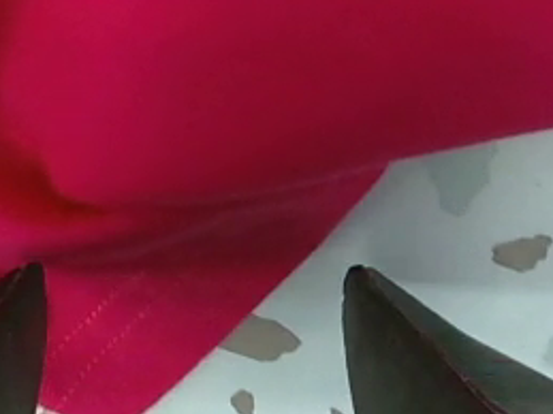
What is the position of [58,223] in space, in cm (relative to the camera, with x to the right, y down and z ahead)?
(-3.8, 0.3, 14.5)

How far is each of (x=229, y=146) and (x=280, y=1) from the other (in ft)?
0.080

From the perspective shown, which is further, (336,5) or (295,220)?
(295,220)

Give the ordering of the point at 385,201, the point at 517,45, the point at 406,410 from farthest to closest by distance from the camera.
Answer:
the point at 385,201 → the point at 517,45 → the point at 406,410

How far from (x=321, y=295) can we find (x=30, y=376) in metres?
0.057

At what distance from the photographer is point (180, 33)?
130 millimetres

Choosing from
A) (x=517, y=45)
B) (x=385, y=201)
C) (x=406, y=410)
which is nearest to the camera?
(x=406, y=410)

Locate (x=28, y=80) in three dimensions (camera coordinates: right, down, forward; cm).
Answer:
(-4.1, -2.1, 13.7)

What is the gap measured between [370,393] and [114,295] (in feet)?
0.182

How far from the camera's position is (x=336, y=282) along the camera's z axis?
159 millimetres

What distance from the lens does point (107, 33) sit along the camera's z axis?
0.131 metres

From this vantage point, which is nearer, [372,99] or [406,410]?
[406,410]

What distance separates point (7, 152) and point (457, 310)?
0.286 feet

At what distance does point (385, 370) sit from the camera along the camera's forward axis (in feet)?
0.391

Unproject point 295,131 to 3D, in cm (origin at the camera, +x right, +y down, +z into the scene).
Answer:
(0.3, -1.2, 13.5)

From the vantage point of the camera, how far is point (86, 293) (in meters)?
0.158

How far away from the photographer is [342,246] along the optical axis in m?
0.155

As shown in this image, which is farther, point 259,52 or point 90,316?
point 90,316

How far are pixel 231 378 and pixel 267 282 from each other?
0.097 ft

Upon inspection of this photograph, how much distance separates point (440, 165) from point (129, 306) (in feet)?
0.208

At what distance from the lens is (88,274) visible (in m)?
0.156

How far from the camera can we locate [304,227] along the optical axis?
14.9cm

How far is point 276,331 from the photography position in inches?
6.58
